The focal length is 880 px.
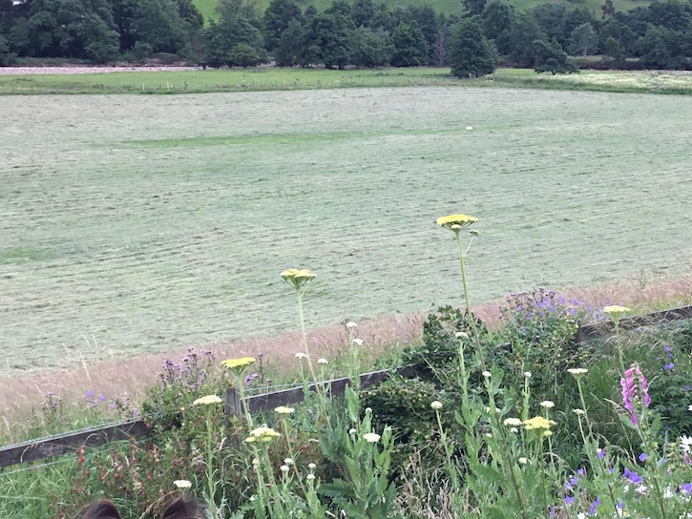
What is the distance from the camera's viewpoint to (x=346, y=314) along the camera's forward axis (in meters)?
14.5

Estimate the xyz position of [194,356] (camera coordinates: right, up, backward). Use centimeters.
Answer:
(-127, -81, -755)

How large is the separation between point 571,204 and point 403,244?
647cm

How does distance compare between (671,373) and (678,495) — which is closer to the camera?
(678,495)

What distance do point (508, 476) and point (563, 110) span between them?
49485 millimetres

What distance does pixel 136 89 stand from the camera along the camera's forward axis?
198ft

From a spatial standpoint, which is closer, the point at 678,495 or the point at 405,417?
the point at 678,495

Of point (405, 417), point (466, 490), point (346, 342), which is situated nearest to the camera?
point (466, 490)

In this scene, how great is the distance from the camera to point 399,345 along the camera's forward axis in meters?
10.0

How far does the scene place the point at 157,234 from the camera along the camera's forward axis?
851 inches

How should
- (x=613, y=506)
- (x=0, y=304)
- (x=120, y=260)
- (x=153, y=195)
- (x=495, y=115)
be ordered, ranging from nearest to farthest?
1. (x=613, y=506)
2. (x=0, y=304)
3. (x=120, y=260)
4. (x=153, y=195)
5. (x=495, y=115)

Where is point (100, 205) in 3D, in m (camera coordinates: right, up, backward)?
(-6.97, 1.56, -25.45)

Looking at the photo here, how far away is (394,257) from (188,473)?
12252 mm

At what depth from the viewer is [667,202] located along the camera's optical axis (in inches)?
916

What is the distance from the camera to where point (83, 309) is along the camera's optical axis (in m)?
15.5

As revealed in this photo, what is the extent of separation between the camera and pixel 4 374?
1241 cm

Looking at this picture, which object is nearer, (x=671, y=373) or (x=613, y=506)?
(x=613, y=506)

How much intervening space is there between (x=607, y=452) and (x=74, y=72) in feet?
246

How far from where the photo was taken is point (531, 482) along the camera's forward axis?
3.50 metres

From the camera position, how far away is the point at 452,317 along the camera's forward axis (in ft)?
26.5

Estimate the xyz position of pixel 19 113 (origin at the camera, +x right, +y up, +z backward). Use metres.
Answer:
(-17.62, 7.96, -48.34)

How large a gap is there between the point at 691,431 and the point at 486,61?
237 ft

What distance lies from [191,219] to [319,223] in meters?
3.51
